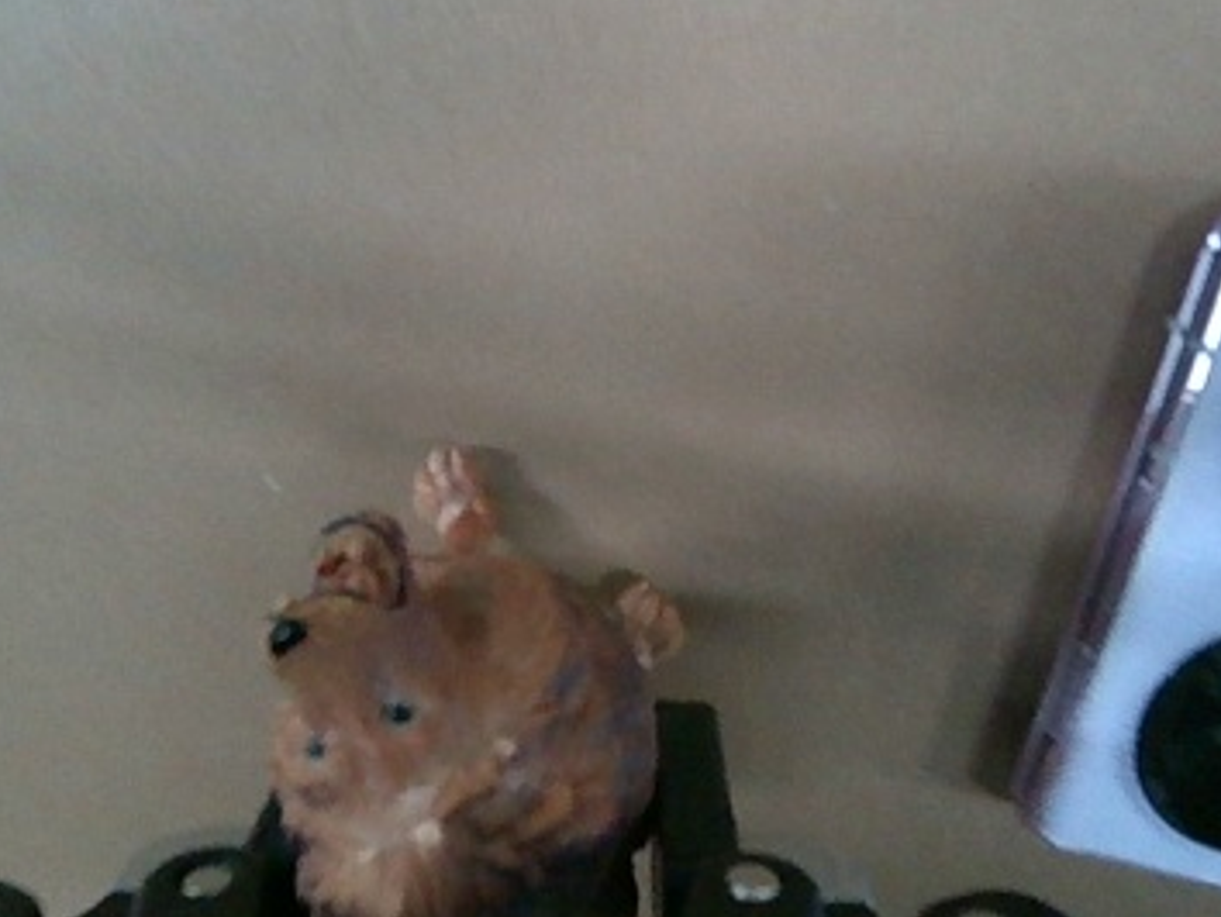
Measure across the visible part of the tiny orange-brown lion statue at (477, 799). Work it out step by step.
Physical size ≈ 3.3 cm
Opposite edges: (276, 780), (643, 815)
Apparent size = sqrt((643 - 276)^2 + (815 - 780)^2) = 369 px
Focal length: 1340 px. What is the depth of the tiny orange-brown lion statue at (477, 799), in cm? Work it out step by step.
Distance = focal length * physical size / apparent size = 1340 * 3.3 / 369 = 12.0 cm
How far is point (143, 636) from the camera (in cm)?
18.8
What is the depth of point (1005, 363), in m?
0.168
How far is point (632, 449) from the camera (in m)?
0.175
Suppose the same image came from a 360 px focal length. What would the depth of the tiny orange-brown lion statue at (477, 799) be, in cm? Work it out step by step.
Distance = focal length * physical size / apparent size = 360 * 3.3 / 369 = 3.2 cm
